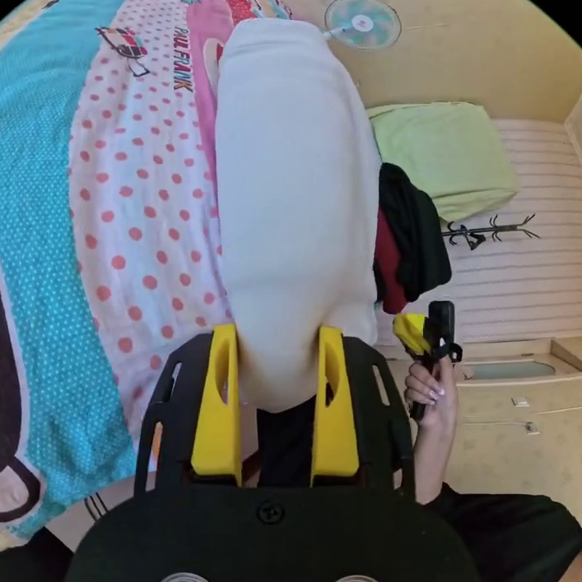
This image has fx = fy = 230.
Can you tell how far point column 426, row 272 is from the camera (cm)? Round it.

47 cm

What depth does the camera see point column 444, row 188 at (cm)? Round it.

144 cm

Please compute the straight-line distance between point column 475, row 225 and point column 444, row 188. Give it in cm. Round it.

46 cm

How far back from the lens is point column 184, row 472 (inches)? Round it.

2 in

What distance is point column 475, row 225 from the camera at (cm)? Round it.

157 cm

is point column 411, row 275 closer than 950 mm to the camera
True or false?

true

